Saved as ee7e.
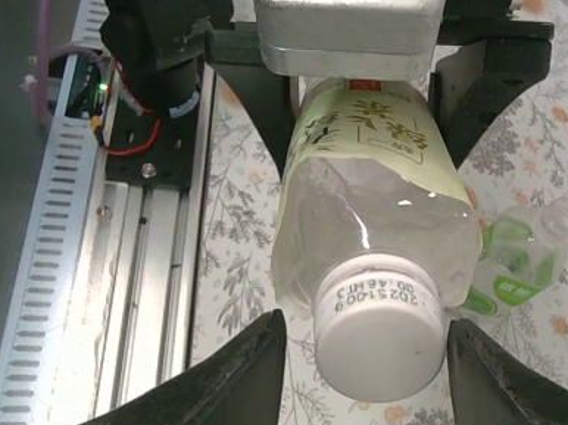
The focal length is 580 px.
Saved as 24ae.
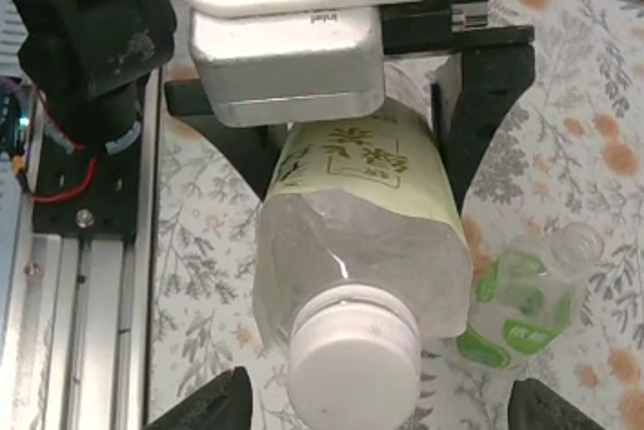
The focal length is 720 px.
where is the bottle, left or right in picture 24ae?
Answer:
Right.
